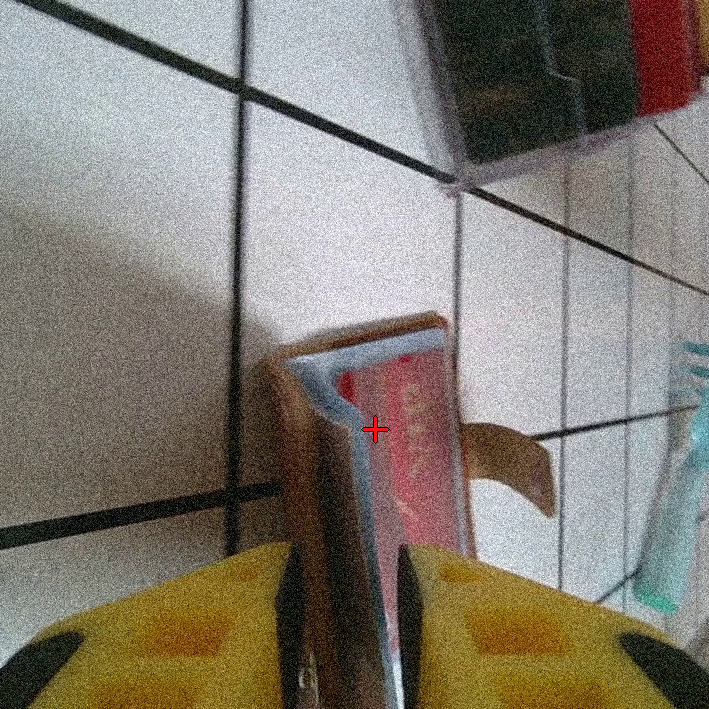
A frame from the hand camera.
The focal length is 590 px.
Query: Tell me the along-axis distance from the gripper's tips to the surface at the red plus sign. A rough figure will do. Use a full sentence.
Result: Projected onto the approach axis, the distance from the fingertips to the surface at the red plus sign comes to 7cm.
